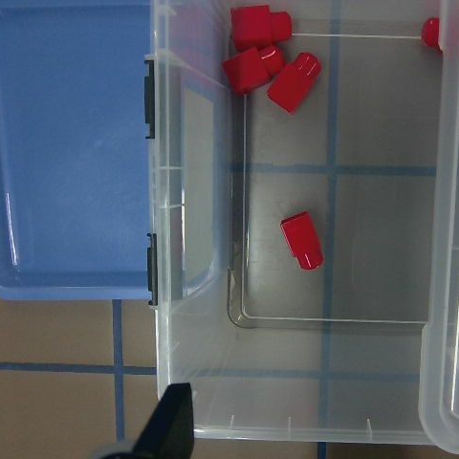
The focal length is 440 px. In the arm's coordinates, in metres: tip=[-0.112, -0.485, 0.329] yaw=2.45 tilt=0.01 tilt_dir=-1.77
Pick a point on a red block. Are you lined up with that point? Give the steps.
Red block: at (293, 83)
Where the gripper would land: (306, 258)
Error right in the picture ≈ -0.011 m
Error up in the picture ≈ 0.171 m
Picture right, in the arm's axes = (cos(yaw), sin(yaw)) = (cos(2.45), sin(2.45)) = (-0.770, 0.638)
Picture up, in the arm's axes = (-sin(yaw), cos(yaw)) = (-0.638, -0.770)
Move = error right × picture right + error up × picture up = -0.011 × (-0.770, 0.638) + 0.171 × (-0.638, -0.770) = (-0.101, -0.139) m
New position = tip + move = (-0.112, -0.485) + (-0.101, -0.139) = (-0.213, -0.624) m
Distance to move = √((-0.101)² + (-0.139)²) = 0.172 m
Lined up (within 0.02 m)? 0.172 ≥ 0.02, so no
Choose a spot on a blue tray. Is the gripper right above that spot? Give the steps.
Blue tray: at (65, 205)
Where the gripper would land: (306, 258)
Error right in the picture ≈ -0.261 m
Error up in the picture ≈ 0.058 m
Picture right, in the arm's axes = (cos(yaw), sin(yaw)) = (cos(2.45), sin(2.45)) = (-0.770, 0.638)
Picture up, in the arm's axes = (-sin(yaw), cos(yaw)) = (-0.638, -0.770)
Move = error right × picture right + error up × picture up = -0.261 × (-0.770, 0.638) + 0.058 × (-0.638, -0.770) = (0.164, -0.211) m
New position = tip + move = (-0.112, -0.485) + (0.164, -0.211) = (0.052, -0.696) m
Distance to move = √(0.164² + (-0.211)²) = 0.267 m
Lined up (within 0.02 m)? 0.267 ≥ 0.02, so no
